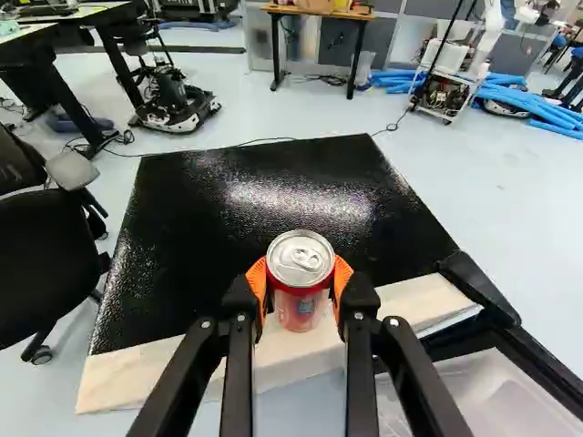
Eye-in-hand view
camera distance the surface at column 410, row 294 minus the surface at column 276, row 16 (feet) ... -6.4
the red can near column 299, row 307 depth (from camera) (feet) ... 0.6
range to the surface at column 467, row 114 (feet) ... 8.2
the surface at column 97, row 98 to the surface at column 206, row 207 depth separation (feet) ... 6.3
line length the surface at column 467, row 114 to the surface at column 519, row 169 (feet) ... 3.3
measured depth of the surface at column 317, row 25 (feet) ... 8.2
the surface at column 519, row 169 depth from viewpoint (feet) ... 6.1
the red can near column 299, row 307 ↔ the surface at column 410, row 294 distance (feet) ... 0.5
